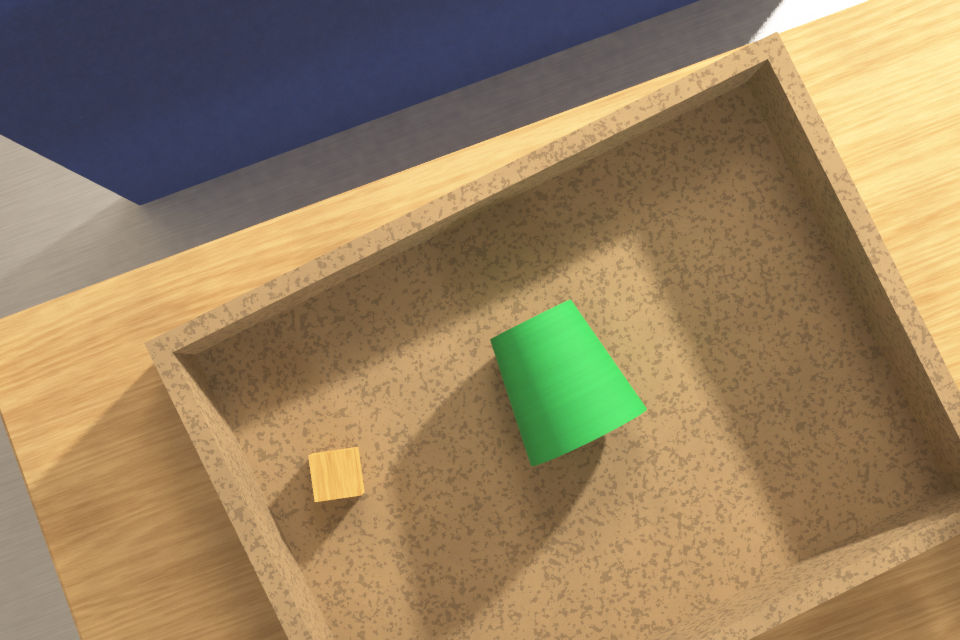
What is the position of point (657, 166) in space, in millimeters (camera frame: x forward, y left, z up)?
(945, -109, 94)

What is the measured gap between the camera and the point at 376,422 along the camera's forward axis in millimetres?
939

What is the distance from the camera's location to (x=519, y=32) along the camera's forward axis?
62.09 inches

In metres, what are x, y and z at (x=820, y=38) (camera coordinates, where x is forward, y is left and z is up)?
(0.951, -0.210, 0.174)

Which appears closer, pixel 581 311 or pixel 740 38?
pixel 581 311

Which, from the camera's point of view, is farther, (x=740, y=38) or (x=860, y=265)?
(x=740, y=38)

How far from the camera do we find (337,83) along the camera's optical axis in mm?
1503

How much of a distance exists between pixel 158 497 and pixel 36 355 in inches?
4.52

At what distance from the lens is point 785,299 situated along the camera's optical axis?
3.091 feet

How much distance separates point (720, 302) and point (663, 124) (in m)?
0.115

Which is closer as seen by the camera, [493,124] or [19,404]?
[19,404]

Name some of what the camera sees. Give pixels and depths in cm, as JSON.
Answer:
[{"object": "cup", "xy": [562, 383], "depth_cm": 87.0}]

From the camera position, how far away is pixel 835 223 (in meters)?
0.903

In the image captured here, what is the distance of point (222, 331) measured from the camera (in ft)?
2.913

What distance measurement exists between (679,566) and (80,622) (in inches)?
14.41

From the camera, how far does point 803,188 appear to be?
3.067 ft

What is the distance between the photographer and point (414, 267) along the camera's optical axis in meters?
0.942

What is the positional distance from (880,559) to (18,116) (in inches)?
29.11
